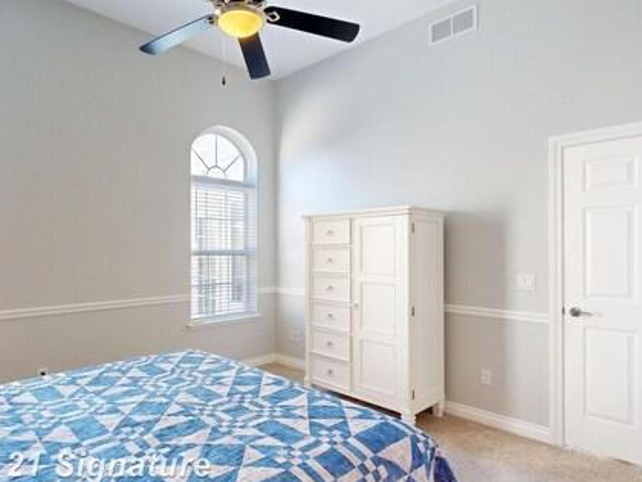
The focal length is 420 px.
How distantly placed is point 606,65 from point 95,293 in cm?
396

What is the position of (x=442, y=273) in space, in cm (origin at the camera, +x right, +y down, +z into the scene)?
(94, 26, 345)

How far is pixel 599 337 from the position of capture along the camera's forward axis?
9.39ft

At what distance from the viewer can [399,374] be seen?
3167mm

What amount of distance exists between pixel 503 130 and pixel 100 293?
339 centimetres

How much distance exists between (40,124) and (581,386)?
4.21 m

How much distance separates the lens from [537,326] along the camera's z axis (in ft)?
10.1

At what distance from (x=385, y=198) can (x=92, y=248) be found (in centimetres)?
257

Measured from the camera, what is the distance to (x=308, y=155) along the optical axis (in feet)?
14.8

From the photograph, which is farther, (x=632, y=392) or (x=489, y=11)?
(x=489, y=11)

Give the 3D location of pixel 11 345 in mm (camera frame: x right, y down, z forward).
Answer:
(-2249, 756, 2823)

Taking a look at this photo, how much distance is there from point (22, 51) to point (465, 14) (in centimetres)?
335

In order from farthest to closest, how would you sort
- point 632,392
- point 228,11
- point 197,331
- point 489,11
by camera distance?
point 197,331
point 489,11
point 632,392
point 228,11

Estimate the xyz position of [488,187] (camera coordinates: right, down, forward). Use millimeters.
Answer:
(1231, -398, 3295)

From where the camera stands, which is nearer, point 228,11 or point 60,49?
point 228,11

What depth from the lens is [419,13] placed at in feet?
11.7

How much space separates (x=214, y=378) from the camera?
2.07 m

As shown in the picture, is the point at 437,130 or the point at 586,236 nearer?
the point at 586,236

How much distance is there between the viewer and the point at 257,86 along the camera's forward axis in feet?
15.2

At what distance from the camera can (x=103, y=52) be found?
3347mm

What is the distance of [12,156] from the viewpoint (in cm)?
283

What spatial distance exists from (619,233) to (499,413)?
4.85 ft

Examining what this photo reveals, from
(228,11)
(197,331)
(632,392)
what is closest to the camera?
(228,11)
